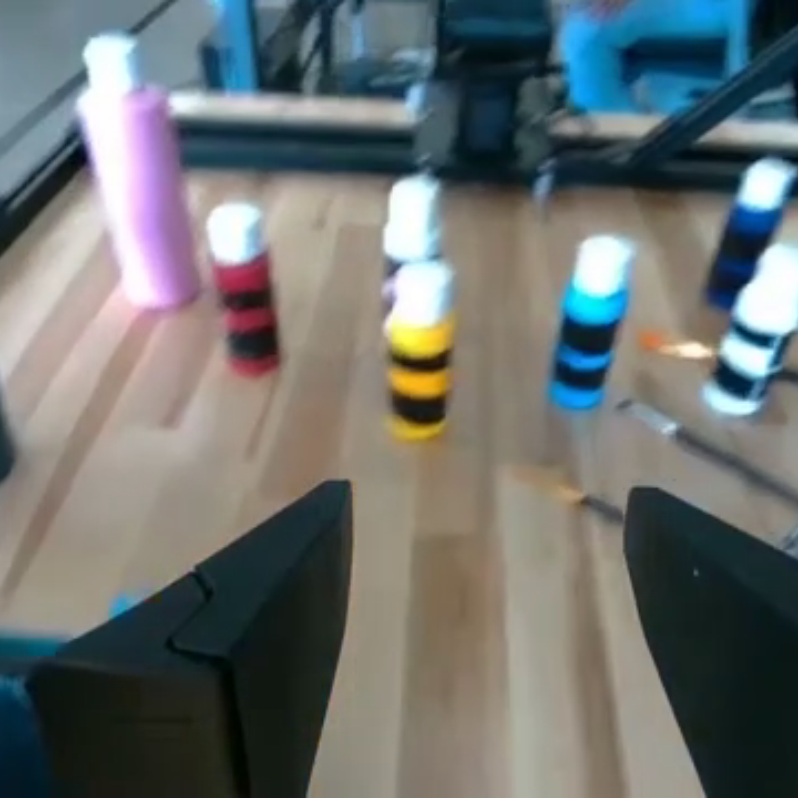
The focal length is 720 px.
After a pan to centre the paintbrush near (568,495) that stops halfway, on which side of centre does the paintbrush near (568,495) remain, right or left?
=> right
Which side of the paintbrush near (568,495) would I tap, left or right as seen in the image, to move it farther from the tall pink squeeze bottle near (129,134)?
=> left
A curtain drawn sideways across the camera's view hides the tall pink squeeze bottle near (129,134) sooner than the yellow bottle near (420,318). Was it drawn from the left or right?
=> left
